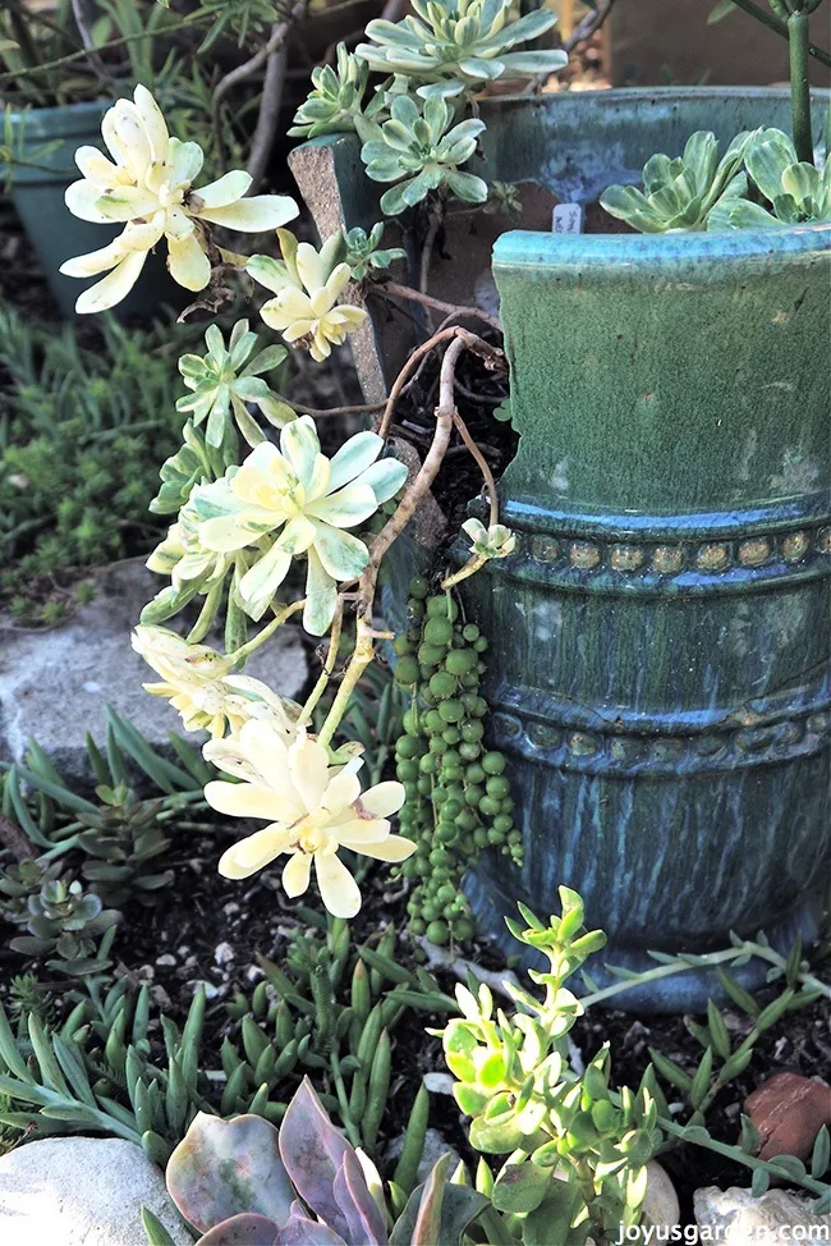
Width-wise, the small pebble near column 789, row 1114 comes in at 5 cm.
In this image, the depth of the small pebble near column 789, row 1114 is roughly 89 cm.
